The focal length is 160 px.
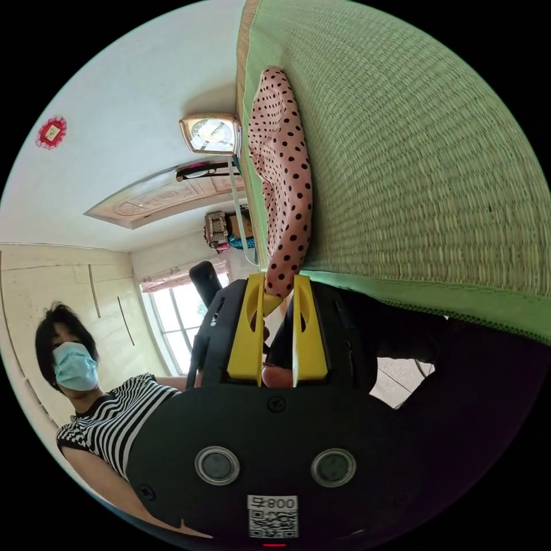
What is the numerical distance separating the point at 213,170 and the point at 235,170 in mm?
227

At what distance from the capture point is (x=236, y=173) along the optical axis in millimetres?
1428

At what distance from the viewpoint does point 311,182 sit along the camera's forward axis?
20.5cm

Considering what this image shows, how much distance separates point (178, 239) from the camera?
3.419 m

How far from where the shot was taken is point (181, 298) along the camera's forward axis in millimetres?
3857

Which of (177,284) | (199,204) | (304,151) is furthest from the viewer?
(177,284)

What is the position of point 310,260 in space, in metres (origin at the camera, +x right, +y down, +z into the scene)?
(0.054, -0.030, 0.261)

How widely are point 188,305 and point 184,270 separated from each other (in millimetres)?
1027

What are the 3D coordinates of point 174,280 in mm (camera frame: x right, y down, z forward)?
(-2583, 25, 3515)

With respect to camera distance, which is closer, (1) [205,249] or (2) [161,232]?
(2) [161,232]

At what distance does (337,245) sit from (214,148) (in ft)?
4.895

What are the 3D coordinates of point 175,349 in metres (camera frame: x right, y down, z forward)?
(-3.078, 2.100, 4.004)

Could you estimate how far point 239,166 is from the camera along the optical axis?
1.226 meters

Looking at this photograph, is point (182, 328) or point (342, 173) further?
point (182, 328)

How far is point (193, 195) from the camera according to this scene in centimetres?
203.5

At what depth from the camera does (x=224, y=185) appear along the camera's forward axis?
2.028 m

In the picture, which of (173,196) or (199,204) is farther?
(199,204)

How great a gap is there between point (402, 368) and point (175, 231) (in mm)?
4182

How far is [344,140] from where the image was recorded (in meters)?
0.112

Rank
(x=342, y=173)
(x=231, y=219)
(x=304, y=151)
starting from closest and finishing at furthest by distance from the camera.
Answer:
(x=342, y=173), (x=304, y=151), (x=231, y=219)

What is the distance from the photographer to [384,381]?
3.273 feet

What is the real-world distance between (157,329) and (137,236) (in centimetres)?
269.3

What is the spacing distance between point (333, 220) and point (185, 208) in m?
2.853
